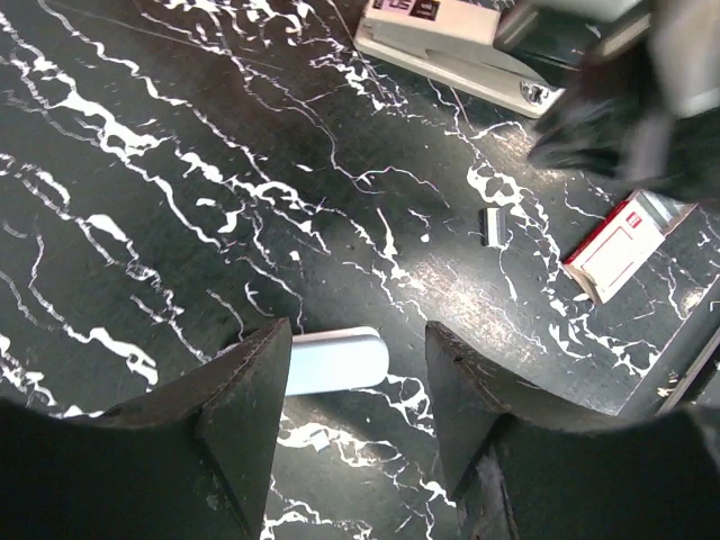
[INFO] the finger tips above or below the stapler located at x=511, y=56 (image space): below
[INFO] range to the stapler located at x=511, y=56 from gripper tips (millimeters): 211
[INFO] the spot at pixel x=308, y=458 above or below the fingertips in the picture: below
